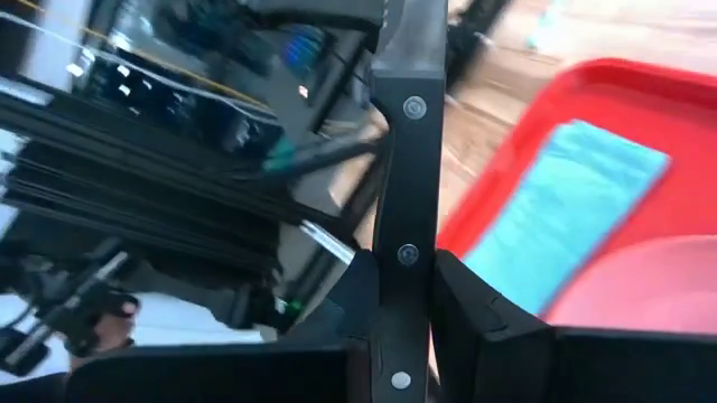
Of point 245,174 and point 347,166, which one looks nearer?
point 245,174

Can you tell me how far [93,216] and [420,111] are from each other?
9.357 ft

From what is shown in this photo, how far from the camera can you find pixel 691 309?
11.37 inches

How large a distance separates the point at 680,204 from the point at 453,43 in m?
0.416

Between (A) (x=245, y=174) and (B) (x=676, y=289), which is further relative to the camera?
(A) (x=245, y=174)

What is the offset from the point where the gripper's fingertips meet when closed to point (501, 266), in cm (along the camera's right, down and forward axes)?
(15.0, 5.7, 32.0)

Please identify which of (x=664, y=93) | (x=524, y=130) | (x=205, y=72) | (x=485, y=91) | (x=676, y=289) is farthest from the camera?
(x=205, y=72)

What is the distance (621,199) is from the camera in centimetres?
35.1

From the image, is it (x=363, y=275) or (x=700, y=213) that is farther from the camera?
(x=700, y=213)

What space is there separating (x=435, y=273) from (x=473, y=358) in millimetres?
27

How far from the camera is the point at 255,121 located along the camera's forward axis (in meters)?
3.184

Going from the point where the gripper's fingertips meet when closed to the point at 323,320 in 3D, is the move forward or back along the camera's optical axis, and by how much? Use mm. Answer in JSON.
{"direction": "back", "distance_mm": 45}

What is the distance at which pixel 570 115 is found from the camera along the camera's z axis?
0.430m

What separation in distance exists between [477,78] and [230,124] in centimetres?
297.0

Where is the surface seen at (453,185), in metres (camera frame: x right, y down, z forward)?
(0.133, -0.027, 0.551)

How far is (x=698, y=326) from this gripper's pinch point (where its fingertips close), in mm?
315

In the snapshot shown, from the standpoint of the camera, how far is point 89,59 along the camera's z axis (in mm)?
2764

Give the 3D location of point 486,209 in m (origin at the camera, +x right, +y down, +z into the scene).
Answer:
(0.162, 0.009, 0.483)

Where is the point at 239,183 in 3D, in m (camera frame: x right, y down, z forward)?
(-0.202, -0.032, 0.582)

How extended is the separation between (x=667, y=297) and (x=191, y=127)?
131.43 inches

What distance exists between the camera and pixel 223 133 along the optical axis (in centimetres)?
317.1

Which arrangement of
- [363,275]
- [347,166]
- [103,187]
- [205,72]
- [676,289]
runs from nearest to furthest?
[363,275] → [676,289] → [347,166] → [103,187] → [205,72]

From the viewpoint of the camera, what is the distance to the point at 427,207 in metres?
0.097

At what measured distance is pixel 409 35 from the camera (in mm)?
94

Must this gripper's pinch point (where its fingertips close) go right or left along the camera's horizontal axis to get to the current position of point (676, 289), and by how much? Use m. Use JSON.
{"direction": "right", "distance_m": 0.248}

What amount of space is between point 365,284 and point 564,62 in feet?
1.658

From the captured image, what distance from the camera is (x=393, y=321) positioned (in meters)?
0.099
